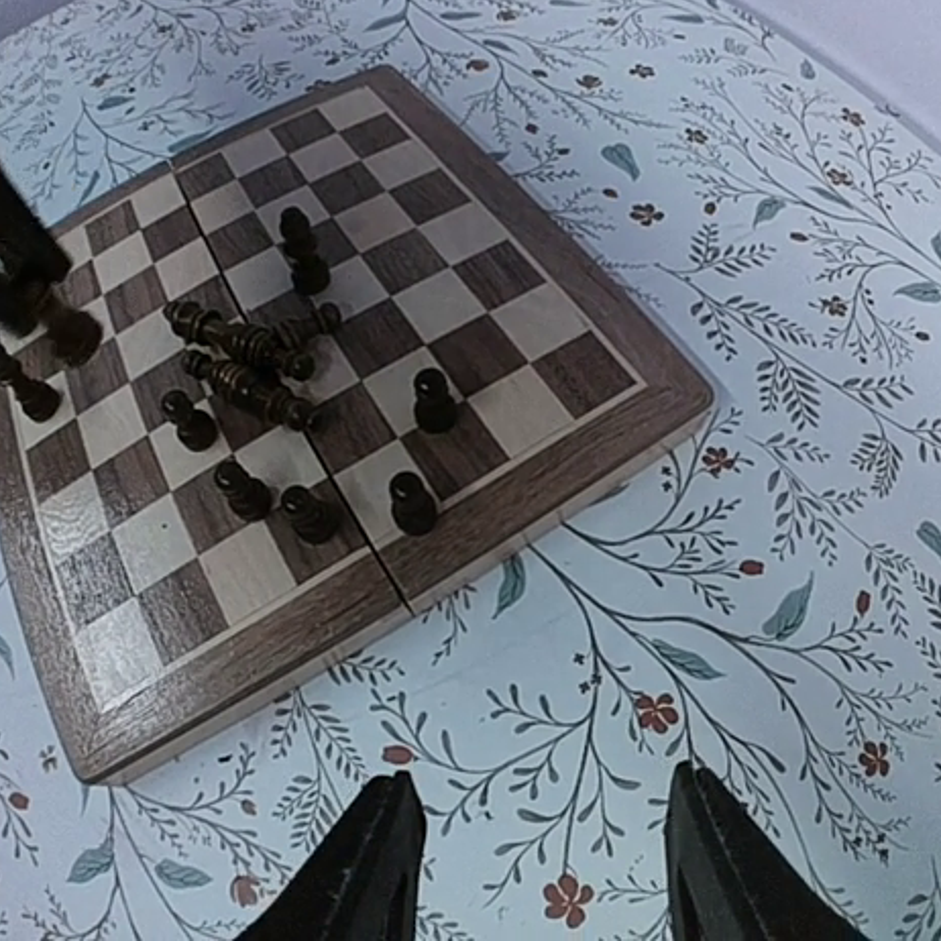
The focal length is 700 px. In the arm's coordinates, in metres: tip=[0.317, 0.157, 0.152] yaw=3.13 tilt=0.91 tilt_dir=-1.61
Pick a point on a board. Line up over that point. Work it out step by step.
Board: at (172, 614)
Where the gripper would land: (525, 786)
Offset right in the image ≈ -0.128 m
Offset up in the image ≈ 0.054 m
Image right, in the arm's axes = (cos(yaw), sin(yaw)) = (cos(3.13), sin(3.13)) = (-1.000, 0.012)
Image up, in the arm's axes = (-sin(yaw), cos(yaw)) = (-0.012, -1.000)
Move = offset right * image right + offset up * image up = -0.128 * (-1.000, 0.012) + 0.054 * (-0.012, -1.000) = (0.127, -0.056) m
New position = tip + move = (0.317, 0.157) + (0.127, -0.056) = (0.444, 0.101) m
Length of the move = sqrt(0.127^2 + (-0.056)^2) = 0.139 m
Lined up before moving (within 0.02 m)? 0.139 >= 0.02, so no
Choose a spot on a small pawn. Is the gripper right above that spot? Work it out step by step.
Small pawn: at (41, 400)
Where the gripper would land: (525, 786)
Offset right in the image ≈ -0.211 m
Offset up in the image ≈ 0.140 m
Image right, in the arm's axes = (cos(yaw), sin(yaw)) = (cos(3.13), sin(3.13)) = (-1.000, 0.012)
Image up, in the arm's axes = (-sin(yaw), cos(yaw)) = (-0.012, -1.000)
Move = offset right * image right + offset up * image up = -0.211 * (-1.000, 0.012) + 0.140 * (-0.012, -1.000) = (0.209, -0.143) m
New position = tip + move = (0.317, 0.157) + (0.209, -0.143) = (0.526, 0.014) m
Length of the move = sqrt(0.209^2 + (-0.143)^2) = 0.253 m
Lined up (within 0.02 m)? 0.253 >= 0.02, so no
